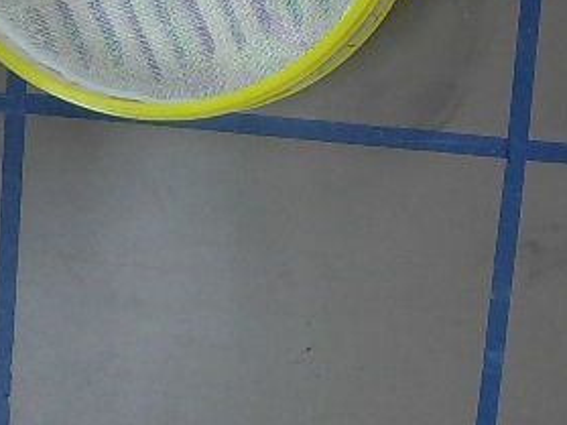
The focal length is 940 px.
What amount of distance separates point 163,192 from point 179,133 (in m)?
0.030

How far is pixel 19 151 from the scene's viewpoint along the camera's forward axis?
486mm

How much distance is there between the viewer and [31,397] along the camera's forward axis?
0.506 m

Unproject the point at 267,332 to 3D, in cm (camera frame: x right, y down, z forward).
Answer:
(-0.7, 6.0, 48.0)

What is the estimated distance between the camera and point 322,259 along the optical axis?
0.469m

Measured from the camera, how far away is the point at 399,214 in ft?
1.503

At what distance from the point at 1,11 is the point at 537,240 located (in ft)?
0.880

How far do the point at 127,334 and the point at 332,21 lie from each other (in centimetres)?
19.0

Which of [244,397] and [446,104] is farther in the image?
[244,397]

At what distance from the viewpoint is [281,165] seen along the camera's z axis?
18.28 inches

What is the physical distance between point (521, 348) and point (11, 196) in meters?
0.262

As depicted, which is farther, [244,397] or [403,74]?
[244,397]

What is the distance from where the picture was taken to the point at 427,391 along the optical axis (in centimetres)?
47.0

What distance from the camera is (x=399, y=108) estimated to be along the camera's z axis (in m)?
0.450

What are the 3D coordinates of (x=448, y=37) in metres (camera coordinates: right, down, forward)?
(0.078, -0.084, 0.440)

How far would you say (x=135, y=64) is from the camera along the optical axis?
0.441 m

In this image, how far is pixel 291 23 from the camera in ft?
1.396

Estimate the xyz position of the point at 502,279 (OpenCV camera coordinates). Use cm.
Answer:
(10.7, 3.3, 45.4)

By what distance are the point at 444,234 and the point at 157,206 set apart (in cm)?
14.1

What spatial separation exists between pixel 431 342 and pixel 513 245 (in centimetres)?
6.4

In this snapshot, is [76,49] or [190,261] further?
[190,261]
